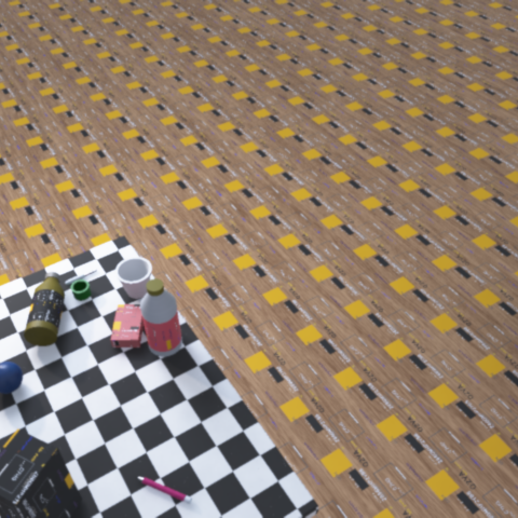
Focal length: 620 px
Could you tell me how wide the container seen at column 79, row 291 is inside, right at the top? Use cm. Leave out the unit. 3.0
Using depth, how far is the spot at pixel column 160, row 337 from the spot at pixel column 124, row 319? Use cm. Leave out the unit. 11.2
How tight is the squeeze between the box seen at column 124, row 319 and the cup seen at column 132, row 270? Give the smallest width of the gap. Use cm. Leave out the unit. 2.9
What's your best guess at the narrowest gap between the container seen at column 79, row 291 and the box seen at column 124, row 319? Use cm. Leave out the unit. 8.0
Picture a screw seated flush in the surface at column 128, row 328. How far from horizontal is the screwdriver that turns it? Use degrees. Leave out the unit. 90
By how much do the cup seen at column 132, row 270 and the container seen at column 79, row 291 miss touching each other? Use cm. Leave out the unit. 6.8
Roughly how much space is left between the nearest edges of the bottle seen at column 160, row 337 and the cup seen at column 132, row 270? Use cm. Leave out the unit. 8.3
